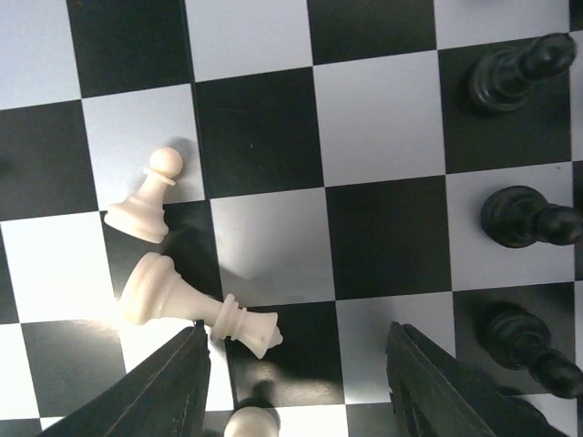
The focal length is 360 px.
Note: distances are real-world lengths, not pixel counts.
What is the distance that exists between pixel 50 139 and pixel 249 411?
9.6cm

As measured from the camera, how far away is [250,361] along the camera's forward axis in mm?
103

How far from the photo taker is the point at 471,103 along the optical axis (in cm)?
9.0

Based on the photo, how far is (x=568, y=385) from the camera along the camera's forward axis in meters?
0.074

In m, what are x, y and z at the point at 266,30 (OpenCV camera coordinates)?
(-0.006, -0.049, 0.092)

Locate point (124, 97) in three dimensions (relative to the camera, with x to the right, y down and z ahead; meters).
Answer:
(-0.045, -0.033, 0.097)

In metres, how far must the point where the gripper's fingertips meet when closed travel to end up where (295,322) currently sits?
0.006

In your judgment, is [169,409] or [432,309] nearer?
[169,409]

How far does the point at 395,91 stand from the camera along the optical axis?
0.091 metres

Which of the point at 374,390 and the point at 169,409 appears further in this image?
the point at 374,390

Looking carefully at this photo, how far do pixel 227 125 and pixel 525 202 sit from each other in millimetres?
77

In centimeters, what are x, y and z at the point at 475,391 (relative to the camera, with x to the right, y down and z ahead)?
(3.1, 2.8, 5.8)

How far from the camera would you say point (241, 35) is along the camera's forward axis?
0.093 metres

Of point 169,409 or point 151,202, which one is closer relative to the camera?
point 169,409

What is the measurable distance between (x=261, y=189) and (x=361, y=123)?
1.24 inches

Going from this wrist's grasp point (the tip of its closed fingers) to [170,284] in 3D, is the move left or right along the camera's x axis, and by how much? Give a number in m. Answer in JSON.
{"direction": "left", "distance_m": 0.033}

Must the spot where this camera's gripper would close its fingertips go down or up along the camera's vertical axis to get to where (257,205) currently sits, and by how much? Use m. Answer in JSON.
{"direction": "up", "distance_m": 0.037}

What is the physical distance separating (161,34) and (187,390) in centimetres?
8.9

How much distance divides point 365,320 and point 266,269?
0.031 m

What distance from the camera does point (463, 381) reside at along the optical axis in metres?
0.061

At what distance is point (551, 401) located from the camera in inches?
3.83

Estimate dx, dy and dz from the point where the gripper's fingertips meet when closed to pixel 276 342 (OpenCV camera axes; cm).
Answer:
(-0.6, 0.1, 0.4)

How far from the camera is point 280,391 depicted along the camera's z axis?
0.339 ft

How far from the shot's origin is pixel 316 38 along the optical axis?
9.1 centimetres

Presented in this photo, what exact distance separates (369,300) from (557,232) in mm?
46
